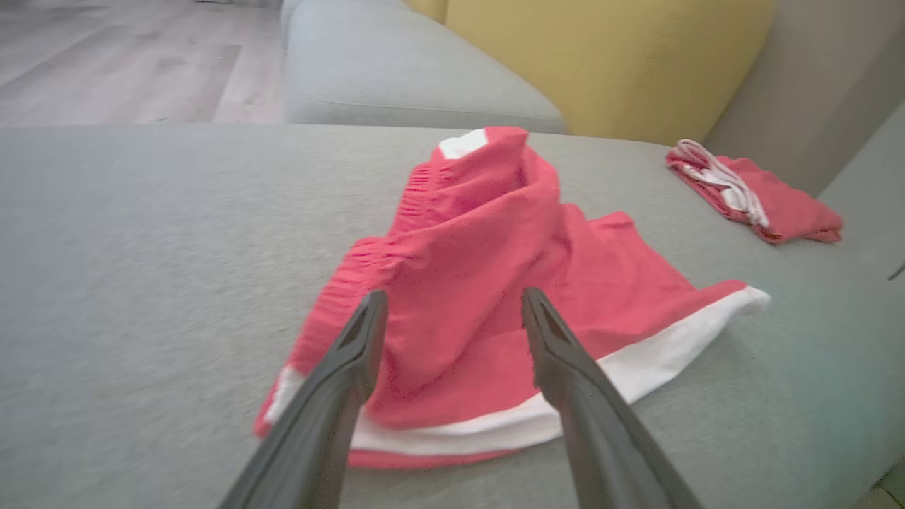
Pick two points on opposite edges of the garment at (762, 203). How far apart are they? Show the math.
True size ≈ 22.6 cm
Edges: (671, 149), (828, 242)
Apparent size = √((828 - 671)² + (242 - 149)²) = 182 px
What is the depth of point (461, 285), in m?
0.174
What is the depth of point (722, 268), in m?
0.308
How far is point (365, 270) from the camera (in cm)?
14.1
